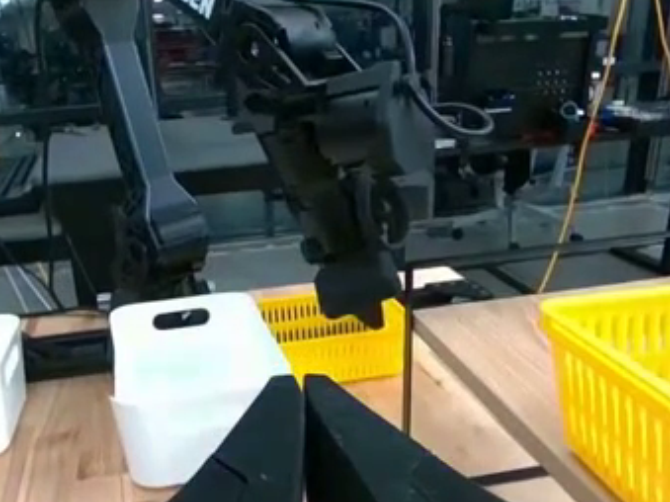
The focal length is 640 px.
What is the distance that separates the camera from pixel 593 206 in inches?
147.86

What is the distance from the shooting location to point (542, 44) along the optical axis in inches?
94.75

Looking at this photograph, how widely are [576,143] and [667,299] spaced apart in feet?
7.612

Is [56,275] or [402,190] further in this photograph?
[56,275]

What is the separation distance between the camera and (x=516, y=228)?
3.583 metres

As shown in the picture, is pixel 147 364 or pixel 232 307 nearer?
pixel 147 364

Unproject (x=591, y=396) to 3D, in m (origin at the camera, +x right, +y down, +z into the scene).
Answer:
(0.102, 0.059, 0.271)

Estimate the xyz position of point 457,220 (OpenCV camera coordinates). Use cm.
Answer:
(65.3, -16.1, 366.8)

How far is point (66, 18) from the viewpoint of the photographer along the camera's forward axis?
59.0cm

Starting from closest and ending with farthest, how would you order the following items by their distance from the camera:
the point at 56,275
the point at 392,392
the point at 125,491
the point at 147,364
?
the point at 125,491
the point at 147,364
the point at 392,392
the point at 56,275

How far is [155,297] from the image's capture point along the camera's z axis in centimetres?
64.6

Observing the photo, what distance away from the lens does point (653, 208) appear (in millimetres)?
3741

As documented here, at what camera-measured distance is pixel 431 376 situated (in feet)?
2.124

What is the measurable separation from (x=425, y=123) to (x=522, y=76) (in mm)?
2082

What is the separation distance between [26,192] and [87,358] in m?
0.519

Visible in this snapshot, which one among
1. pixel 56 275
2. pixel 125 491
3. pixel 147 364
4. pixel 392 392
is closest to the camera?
pixel 125 491

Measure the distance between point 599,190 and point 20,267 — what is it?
11.298ft

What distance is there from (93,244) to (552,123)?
6.265 feet

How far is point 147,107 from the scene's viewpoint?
620 mm

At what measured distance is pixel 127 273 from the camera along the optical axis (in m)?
0.647

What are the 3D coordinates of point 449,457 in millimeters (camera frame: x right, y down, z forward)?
(89, 166, 519)

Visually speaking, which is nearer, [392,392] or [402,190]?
[402,190]

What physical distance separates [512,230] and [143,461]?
3262mm
